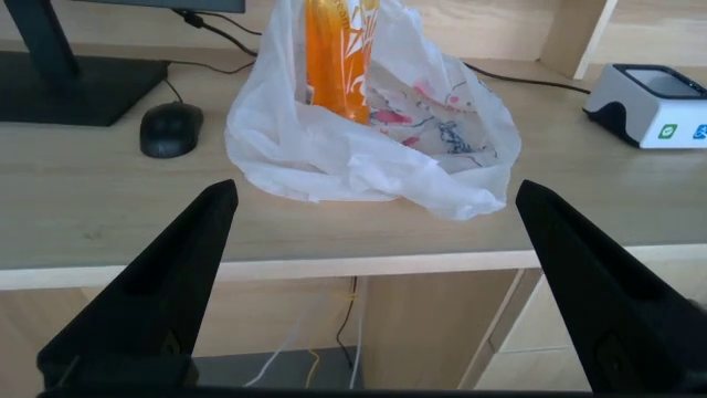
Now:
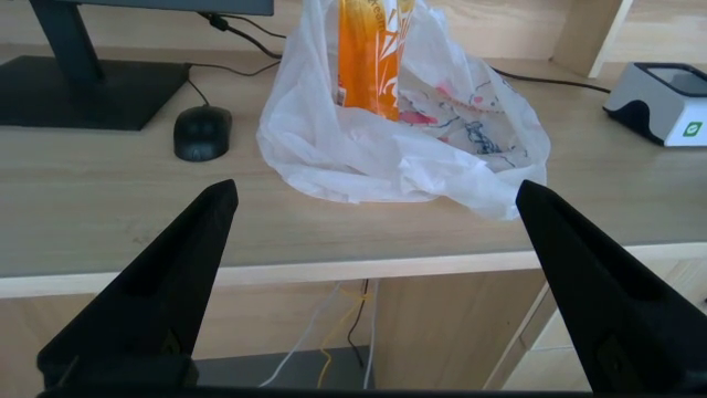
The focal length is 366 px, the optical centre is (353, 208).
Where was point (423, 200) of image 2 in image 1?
[385, 199]
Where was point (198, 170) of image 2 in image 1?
[163, 167]
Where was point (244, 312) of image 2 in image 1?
[232, 310]
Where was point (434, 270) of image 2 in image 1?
[389, 270]
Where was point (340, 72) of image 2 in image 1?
[308, 70]
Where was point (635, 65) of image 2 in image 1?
[614, 67]
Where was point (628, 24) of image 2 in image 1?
[613, 26]
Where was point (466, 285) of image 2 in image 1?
[442, 286]
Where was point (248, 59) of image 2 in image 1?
[229, 56]
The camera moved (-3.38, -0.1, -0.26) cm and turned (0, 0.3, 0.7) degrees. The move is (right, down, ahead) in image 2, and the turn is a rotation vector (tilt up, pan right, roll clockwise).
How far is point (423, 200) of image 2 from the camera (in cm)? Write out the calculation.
In image 1: (385, 199)
Lens distortion: small
Corrected for the turn = (385, 199) rotated by (0, -0.3, -0.7) degrees = (383, 199)
Disparity in x = 383 - 423 = -40 px
Pixels from centre = 383 - 353 = 30 px
Depth = (focal length * move right - pixels from centre * move ahead) / disparity = (366 * (-3.38) - 30 * (-0.26)) / (-40) = (-1237.08 - (-7.8)) / (-40) = -1229.28 / (-40) = 30.7 cm
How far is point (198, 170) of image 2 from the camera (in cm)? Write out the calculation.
In image 1: (163, 167)
Lens distortion: small
Corrected for the turn = (163, 167) rotated by (0, -0.3, -0.7) degrees = (160, 169)
Disparity in x = 160 - 198 = -38 px
Pixels from centre = 160 - 353 = -193 px
Depth = (focal length * move right - pixels from centre * move ahead) / disparity = (366 * (-3.38) - (-193) * (-0.26)) / (-38) = (-1237.08 - 50.18) / (-38) = -1287.26 / (-38) = 33.9 cm
